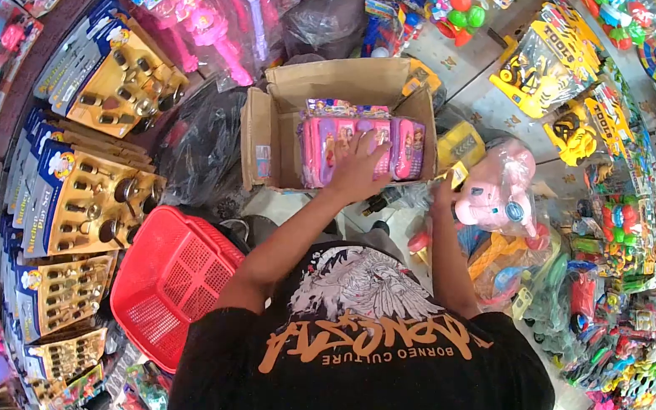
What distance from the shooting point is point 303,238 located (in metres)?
0.440

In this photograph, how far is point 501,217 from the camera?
0.866 meters

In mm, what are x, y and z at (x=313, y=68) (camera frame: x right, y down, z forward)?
(-40, -368, 627)

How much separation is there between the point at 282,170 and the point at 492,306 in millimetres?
1152

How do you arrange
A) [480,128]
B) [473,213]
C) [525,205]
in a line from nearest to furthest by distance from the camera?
[525,205] → [473,213] → [480,128]

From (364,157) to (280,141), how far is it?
40.9cm

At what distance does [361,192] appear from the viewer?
1.617 feet

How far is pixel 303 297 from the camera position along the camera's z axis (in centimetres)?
34.5

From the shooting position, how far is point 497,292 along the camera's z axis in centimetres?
98.0

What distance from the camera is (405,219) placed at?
1.471 m

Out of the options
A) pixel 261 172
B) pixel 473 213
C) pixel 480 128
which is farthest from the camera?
pixel 480 128

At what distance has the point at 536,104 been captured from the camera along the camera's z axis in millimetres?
506

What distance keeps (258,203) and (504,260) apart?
129.2 cm

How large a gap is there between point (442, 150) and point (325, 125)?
768mm

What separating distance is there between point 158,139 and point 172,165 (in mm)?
188

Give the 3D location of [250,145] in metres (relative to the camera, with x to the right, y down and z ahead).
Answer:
(-0.194, -0.151, 0.621)

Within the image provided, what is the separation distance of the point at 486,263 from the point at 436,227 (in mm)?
741

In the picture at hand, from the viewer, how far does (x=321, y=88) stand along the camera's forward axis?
735 mm

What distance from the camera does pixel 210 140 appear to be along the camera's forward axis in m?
0.920

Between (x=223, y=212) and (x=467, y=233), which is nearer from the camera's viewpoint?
(x=467, y=233)

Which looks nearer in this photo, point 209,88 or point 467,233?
point 209,88

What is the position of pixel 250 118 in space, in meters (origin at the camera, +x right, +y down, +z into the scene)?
(-0.202, -0.223, 0.623)
